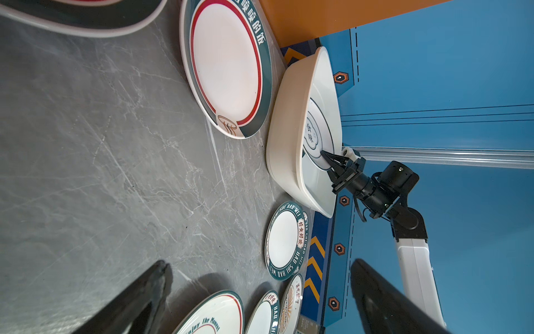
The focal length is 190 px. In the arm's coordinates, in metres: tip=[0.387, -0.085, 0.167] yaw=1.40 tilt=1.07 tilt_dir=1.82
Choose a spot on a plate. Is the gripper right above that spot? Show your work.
Plate: pixel (286, 240)
Spot straight below the gripper: (113, 214)
Gap right in the image ≈ 0.376 m
Gap up in the image ≈ -0.182 m
Image right, in the arm's axes = (cos(yaw), sin(yaw)) = (cos(1.40), sin(1.40)) = (0.170, 0.985)
Image up, in the arm's axes = (-sin(yaw), cos(yaw)) = (-0.985, 0.170)
Move = gap right × image right + gap up × image up = 0.376 × (0.170, 0.985) + (-0.182) × (-0.985, 0.170) = (0.243, 0.339) m
New position = tip + move = (0.387, -0.085) + (0.243, 0.339) = (0.630, 0.254) m
Length of the move = √(0.243² + 0.339²) = 0.417 m
Lined up (within 0.02 m)? 0.417 ≥ 0.02, so no
